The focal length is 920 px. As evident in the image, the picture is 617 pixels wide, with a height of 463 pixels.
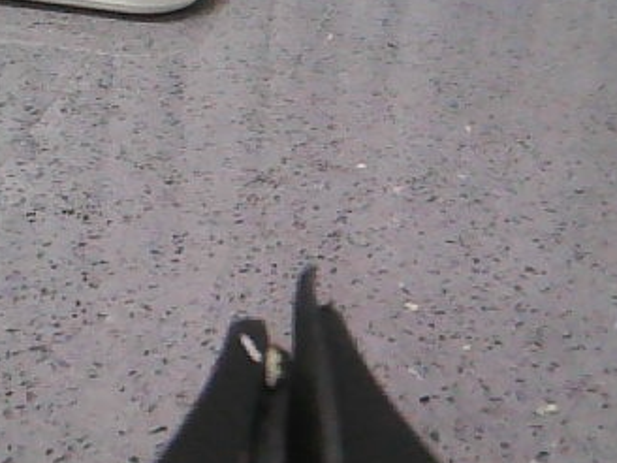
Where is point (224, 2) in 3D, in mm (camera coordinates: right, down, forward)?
(-40, -109, 433)

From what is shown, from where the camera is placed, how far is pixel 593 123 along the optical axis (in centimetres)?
35.7

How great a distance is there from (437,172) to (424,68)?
87 mm

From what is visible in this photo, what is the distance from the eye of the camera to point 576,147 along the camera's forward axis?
1.108 feet

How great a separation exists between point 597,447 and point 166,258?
11.9cm

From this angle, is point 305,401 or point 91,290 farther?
point 91,290

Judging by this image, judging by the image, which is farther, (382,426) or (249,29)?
(249,29)

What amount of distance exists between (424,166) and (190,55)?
0.118 m

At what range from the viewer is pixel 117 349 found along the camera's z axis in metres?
0.229

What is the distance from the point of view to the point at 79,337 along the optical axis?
0.758 ft

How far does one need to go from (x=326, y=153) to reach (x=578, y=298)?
98mm

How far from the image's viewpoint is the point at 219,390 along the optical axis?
9.5cm

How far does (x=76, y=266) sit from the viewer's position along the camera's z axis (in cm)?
25.4

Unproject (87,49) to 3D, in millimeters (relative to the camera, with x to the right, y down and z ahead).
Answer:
(-91, -75, 375)

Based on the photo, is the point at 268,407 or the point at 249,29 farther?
the point at 249,29

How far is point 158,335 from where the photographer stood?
23.4 cm

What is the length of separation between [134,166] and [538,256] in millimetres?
130

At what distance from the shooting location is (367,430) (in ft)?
0.287

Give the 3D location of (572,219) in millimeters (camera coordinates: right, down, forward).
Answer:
(83, -4, 297)

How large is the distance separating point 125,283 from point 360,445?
173mm

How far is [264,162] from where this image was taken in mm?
309

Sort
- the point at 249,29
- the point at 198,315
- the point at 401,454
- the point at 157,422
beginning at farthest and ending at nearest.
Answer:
the point at 249,29 > the point at 198,315 > the point at 157,422 > the point at 401,454

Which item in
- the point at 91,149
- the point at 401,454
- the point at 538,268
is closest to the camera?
the point at 401,454
